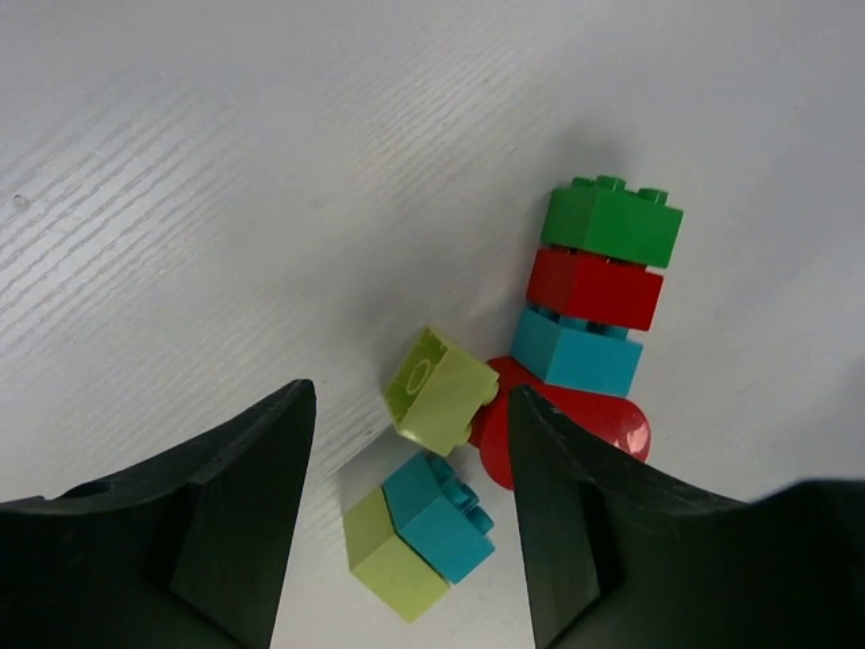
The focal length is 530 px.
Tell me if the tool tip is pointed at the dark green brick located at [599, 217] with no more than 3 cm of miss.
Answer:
No.
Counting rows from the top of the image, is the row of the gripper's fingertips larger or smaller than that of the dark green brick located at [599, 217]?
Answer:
Larger.
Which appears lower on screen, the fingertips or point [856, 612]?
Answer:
Point [856, 612].
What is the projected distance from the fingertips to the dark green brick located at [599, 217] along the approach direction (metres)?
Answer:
0.047 m.
